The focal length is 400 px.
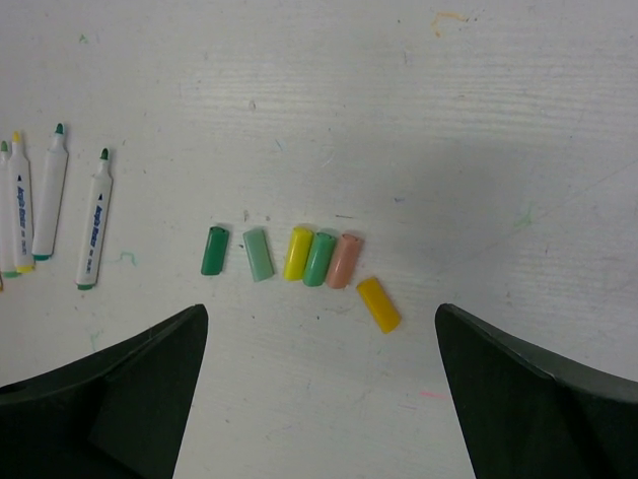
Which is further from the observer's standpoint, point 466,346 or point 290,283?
point 290,283

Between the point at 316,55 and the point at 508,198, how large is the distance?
12.3 cm

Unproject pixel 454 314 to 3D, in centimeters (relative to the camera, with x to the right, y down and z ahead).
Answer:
(4.4, 2.4, 12.8)

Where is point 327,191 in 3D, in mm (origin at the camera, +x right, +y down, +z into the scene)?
(5, -27, 227)

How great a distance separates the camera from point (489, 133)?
191mm

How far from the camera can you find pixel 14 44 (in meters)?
0.28

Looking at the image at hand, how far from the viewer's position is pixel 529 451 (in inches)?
3.20

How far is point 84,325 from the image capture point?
327 mm

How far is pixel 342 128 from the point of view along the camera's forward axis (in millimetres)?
215

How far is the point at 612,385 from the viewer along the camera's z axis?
7.3cm

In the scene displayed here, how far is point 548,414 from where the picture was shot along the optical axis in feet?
0.24

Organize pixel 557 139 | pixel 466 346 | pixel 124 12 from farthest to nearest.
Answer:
pixel 124 12 > pixel 557 139 > pixel 466 346

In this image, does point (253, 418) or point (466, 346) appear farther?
point (253, 418)

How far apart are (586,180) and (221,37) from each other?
0.20 meters

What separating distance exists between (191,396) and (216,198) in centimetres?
14.7

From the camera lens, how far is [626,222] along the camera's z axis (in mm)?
179

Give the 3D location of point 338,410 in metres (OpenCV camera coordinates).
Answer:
(0.013, 0.112, 0.260)

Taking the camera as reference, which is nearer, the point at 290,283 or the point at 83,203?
the point at 290,283

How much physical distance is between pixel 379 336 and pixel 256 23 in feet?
0.62

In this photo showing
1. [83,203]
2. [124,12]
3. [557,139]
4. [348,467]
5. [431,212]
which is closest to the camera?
[557,139]

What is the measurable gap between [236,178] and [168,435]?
0.16m

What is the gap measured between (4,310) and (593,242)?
1.493 feet

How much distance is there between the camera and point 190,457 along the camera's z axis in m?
0.32
